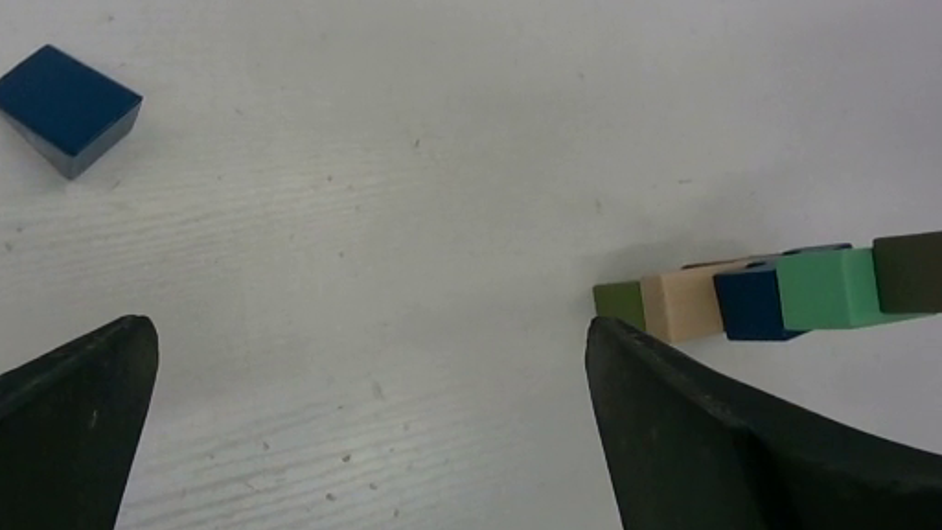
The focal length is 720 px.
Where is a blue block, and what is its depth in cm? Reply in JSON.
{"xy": [63, 105], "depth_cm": 22.9}
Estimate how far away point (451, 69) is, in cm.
32.8
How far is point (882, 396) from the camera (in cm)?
44.2
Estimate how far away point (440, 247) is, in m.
0.314
